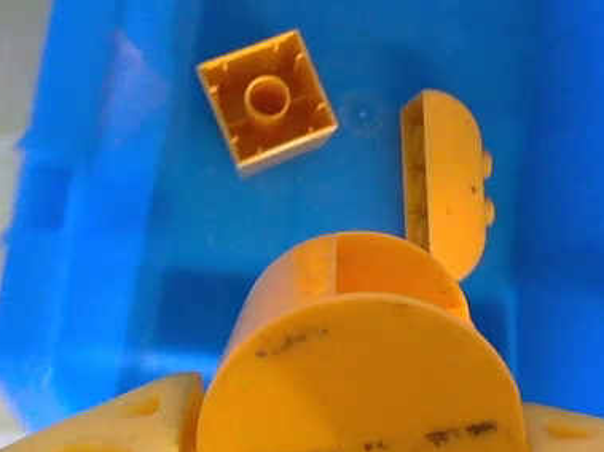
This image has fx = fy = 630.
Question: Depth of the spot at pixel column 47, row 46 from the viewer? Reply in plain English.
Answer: Roughly 11 cm.

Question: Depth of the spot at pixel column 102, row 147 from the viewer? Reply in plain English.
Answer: Roughly 12 cm.

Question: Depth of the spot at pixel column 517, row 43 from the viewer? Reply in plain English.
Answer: Roughly 23 cm.

